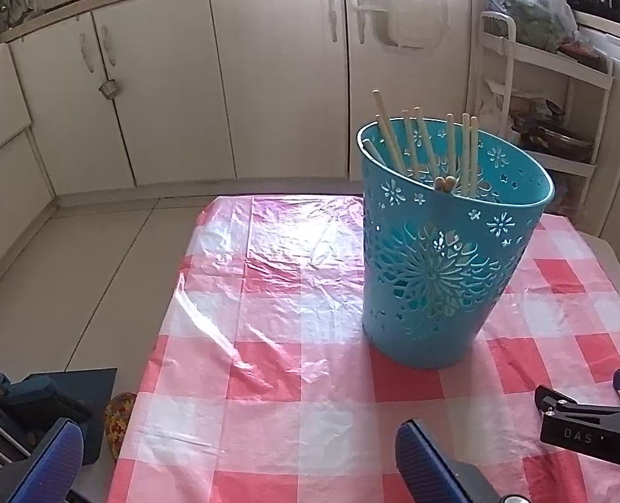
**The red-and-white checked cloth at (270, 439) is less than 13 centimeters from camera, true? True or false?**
False.

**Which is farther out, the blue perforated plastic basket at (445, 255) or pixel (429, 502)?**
The blue perforated plastic basket at (445, 255).

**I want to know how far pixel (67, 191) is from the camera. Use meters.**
Roughly 1.303 meters.

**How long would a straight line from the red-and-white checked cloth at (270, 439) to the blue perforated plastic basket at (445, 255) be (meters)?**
Roughly 0.164 meters.

